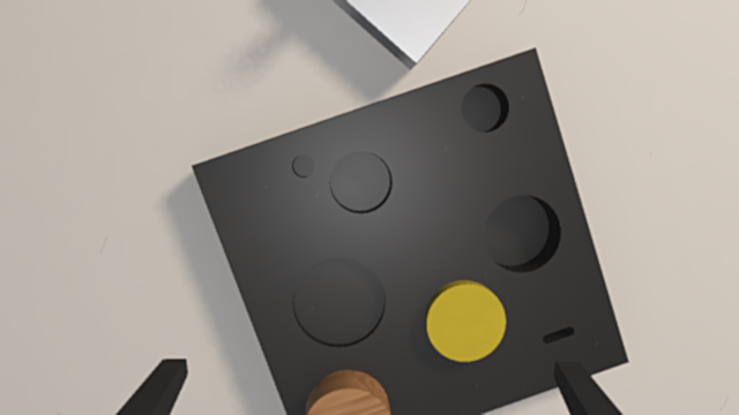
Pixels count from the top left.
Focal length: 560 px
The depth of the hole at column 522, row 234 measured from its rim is 0.017 m.
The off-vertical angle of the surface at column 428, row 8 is 90°.
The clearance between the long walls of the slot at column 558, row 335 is 0.005 m.
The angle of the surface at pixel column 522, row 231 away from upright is 90°.
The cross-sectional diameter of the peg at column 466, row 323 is 0.039 m.
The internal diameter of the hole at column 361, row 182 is 0.030 m.
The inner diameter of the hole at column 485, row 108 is 0.023 m.
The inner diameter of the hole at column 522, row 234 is 0.039 m.
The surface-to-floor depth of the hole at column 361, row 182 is 0.013 m.
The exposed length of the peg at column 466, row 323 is 0.008 m.
